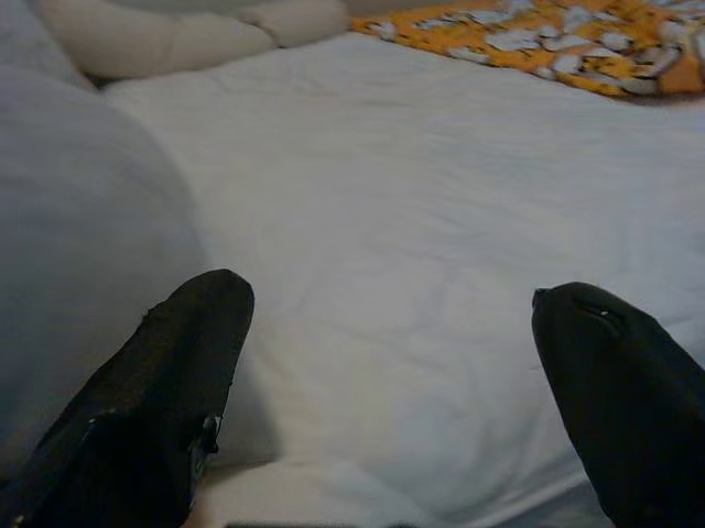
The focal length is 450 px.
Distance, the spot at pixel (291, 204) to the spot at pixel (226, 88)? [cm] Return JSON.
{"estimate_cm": 53.2}
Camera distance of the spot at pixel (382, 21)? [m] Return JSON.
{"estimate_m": 1.250}
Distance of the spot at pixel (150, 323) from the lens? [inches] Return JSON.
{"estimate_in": 3.0}
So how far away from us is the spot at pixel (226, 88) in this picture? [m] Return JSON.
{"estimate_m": 0.923}
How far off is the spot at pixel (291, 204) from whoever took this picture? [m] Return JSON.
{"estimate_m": 0.523}
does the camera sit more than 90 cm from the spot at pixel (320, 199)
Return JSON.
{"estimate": false}
